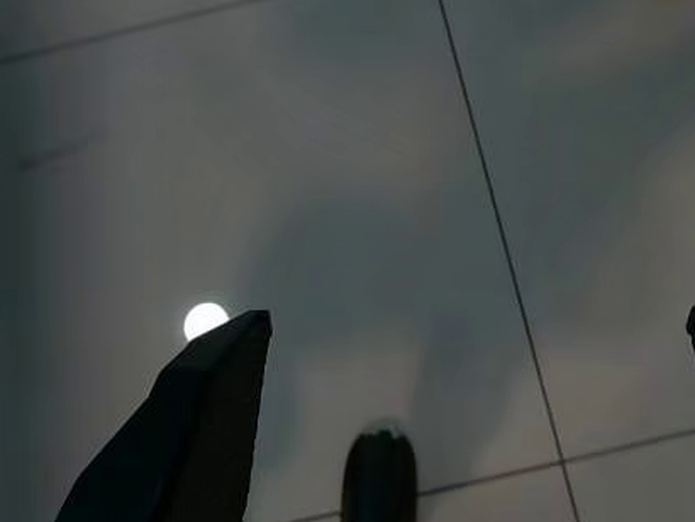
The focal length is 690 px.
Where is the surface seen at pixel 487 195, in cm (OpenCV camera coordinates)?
(14.9, -6.9, 71.4)

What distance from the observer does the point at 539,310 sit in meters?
0.67

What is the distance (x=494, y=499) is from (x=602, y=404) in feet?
0.46

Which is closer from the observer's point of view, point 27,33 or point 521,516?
point 521,516

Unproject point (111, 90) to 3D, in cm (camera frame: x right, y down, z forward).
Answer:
(-28.8, -20.9, 86.5)

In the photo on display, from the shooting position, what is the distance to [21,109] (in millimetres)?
886

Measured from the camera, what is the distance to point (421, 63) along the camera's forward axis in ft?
2.54

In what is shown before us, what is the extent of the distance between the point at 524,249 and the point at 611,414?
0.18 meters

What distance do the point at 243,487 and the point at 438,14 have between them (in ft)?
2.53

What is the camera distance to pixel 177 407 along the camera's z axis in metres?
0.08

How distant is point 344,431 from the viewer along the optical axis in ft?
2.21

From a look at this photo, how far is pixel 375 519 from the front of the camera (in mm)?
609

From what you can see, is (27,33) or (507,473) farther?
(27,33)

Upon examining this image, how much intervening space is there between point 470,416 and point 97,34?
0.65 metres

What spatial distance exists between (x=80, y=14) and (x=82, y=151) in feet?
0.61

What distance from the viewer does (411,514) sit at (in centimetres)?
63.3

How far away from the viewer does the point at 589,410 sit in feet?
2.11

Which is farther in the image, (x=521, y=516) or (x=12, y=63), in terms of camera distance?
(x=12, y=63)

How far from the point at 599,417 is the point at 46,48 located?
0.79 m

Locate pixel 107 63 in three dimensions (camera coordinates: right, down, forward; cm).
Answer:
(-29.5, -24.5, 87.4)

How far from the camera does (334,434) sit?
0.68m
